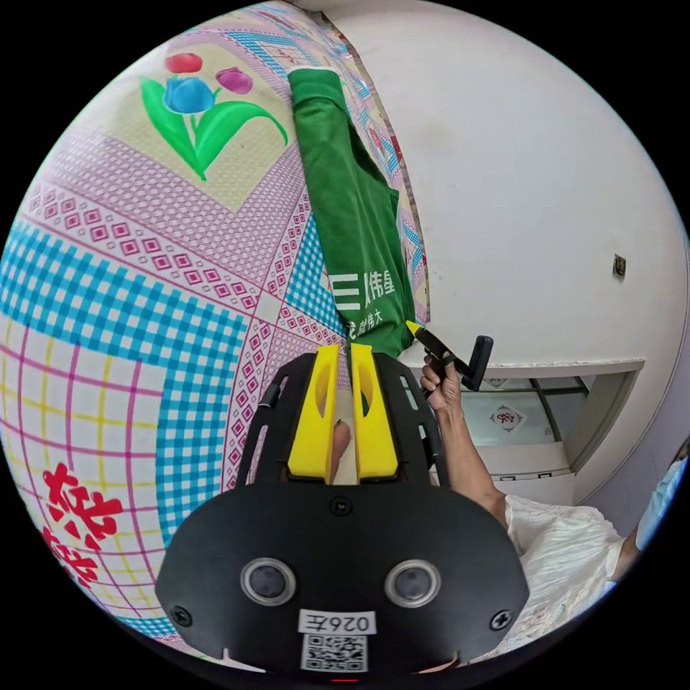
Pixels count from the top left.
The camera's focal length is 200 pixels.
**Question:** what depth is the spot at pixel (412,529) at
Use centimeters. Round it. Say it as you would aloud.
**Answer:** Four centimetres.

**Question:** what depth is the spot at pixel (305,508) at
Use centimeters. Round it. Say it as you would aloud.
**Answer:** Five centimetres.

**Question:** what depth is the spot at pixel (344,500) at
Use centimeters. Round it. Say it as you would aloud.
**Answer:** Five centimetres.

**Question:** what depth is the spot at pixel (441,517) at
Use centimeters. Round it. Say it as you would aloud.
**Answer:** Four centimetres.

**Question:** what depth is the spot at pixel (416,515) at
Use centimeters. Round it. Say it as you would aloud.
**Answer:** Four centimetres.

